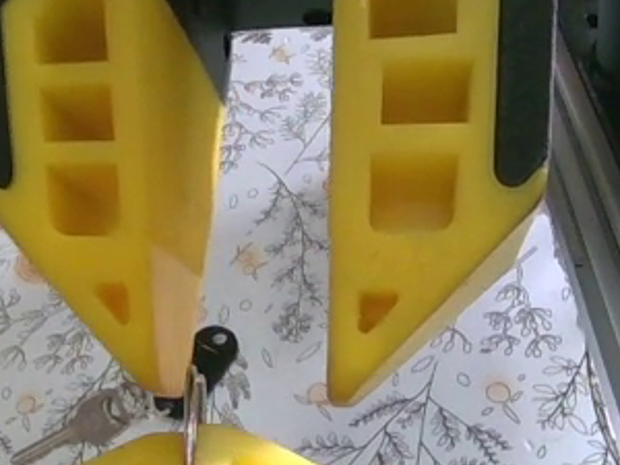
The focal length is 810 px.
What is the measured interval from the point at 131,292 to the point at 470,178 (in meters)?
0.05

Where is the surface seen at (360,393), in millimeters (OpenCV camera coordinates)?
(6, 21, 109)

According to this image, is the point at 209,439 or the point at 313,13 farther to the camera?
the point at 313,13

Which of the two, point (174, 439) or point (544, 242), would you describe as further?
point (544, 242)

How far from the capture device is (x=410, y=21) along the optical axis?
10.8cm

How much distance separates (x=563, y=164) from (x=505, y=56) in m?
0.34

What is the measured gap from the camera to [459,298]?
10.5 cm

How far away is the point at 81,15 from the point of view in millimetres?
109

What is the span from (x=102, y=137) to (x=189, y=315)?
1.22 inches

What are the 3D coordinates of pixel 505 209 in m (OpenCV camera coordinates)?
(0.023, -0.003, 0.101)

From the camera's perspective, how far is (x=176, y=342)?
0.12 metres

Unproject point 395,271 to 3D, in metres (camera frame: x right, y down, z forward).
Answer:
(0.010, 0.005, 0.103)

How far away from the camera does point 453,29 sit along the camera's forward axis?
102 millimetres

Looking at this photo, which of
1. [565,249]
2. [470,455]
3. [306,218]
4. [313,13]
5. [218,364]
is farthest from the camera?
[306,218]

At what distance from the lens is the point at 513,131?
100mm

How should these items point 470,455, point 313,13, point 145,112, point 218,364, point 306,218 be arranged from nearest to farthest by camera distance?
1. point 145,112
2. point 313,13
3. point 470,455
4. point 218,364
5. point 306,218

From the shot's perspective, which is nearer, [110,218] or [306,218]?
[110,218]

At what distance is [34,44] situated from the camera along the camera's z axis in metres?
0.11

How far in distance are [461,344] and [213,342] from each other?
105 millimetres

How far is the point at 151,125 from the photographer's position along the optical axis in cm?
10.9

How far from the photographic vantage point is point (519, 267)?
0.38m

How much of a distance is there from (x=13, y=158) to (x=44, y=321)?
30.4 cm

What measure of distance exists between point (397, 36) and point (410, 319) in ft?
0.12
